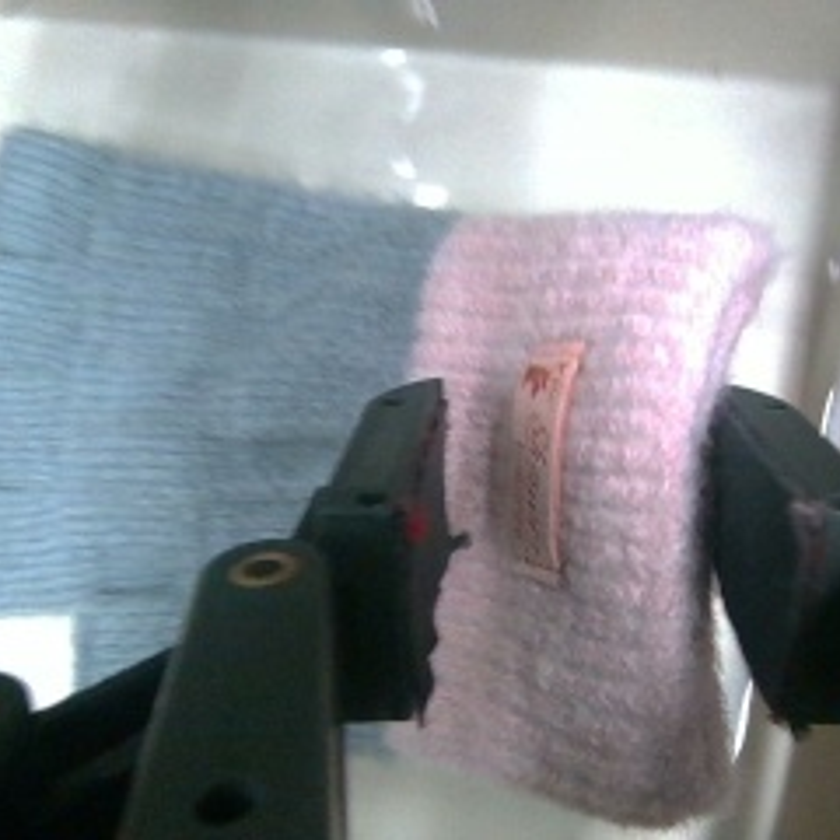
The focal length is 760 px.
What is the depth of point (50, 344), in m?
0.144
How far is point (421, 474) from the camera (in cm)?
8.5
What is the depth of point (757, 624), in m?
0.082
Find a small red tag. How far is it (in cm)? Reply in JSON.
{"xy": [544, 393], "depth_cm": 9.7}
